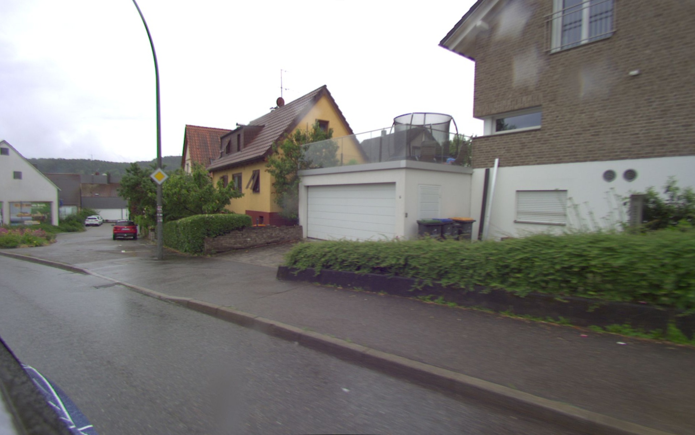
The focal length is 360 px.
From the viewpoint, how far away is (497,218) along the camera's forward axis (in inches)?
463

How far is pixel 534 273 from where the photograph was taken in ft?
15.9

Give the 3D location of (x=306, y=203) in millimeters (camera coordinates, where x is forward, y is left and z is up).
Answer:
(14946, 1477, 494)

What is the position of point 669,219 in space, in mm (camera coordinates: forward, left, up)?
(6388, -5783, -58)

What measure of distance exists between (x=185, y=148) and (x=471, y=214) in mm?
29252

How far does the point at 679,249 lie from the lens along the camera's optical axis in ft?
12.8

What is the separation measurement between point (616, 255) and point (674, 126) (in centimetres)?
647

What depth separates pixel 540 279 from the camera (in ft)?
15.7

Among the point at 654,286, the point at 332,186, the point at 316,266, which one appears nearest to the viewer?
the point at 654,286

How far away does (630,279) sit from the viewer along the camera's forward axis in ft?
13.5

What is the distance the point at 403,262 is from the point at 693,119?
7663 mm

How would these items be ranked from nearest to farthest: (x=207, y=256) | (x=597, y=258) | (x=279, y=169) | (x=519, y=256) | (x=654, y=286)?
1. (x=654, y=286)
2. (x=597, y=258)
3. (x=519, y=256)
4. (x=207, y=256)
5. (x=279, y=169)

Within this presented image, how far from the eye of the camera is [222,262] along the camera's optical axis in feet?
36.1

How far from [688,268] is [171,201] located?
1548cm

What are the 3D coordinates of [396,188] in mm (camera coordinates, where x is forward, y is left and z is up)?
(10995, -1671, 826)

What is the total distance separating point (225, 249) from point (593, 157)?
11.7 metres

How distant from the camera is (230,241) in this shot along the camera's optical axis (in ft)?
42.9

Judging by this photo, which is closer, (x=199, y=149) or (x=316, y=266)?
(x=316, y=266)

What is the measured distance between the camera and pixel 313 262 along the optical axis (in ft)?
24.7

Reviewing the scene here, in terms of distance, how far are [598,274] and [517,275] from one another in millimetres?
929

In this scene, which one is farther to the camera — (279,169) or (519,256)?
(279,169)

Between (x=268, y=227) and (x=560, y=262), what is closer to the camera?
(x=560, y=262)

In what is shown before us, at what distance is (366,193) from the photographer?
12.1 m
